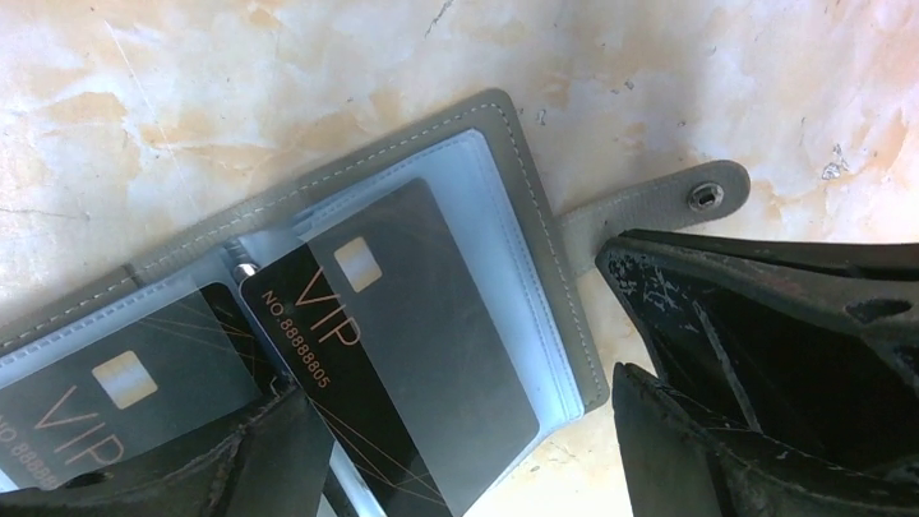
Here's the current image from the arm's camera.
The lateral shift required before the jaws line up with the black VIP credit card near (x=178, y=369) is 69 mm to the left.
